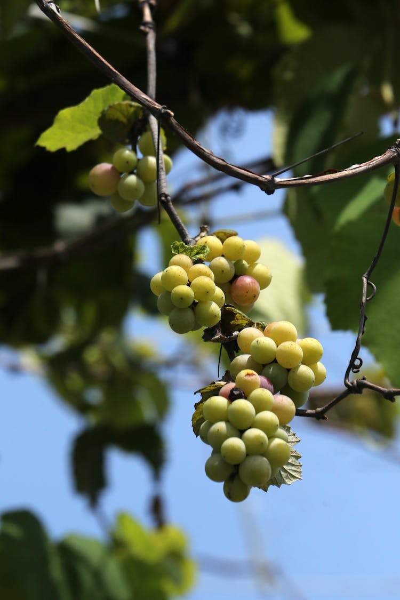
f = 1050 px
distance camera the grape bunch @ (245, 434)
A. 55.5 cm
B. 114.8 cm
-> A
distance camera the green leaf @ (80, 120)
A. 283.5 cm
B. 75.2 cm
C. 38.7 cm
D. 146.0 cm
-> B
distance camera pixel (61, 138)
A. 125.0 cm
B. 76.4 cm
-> B
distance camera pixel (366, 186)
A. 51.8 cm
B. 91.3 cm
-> B
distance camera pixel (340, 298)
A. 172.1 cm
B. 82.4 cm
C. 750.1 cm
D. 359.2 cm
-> B
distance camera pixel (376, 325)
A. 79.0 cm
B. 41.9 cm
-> A
